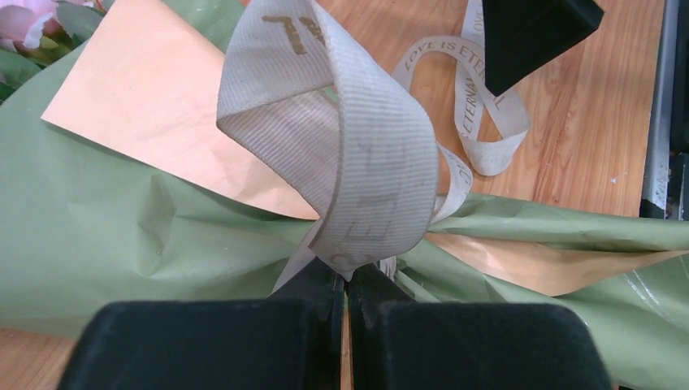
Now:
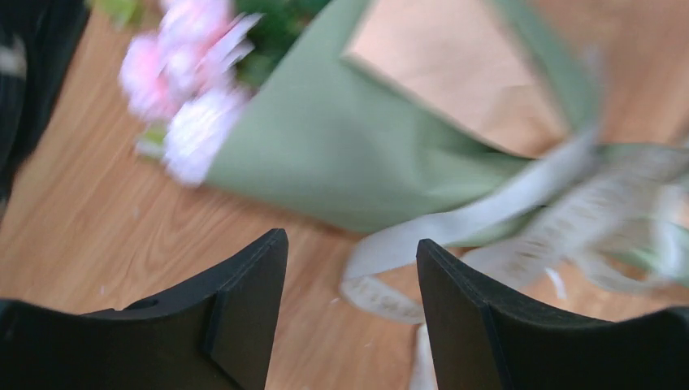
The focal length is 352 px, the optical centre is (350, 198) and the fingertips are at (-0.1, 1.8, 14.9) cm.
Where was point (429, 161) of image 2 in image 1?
[166, 239]
